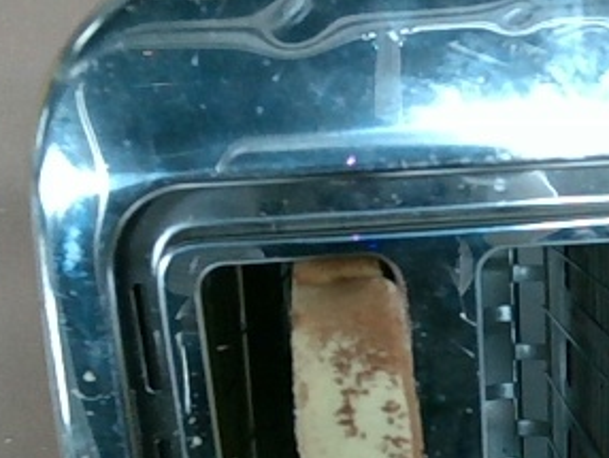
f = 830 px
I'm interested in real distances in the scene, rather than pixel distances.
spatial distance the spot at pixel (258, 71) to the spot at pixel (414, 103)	27 mm
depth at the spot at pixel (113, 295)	158 mm
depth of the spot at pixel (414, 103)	145 mm
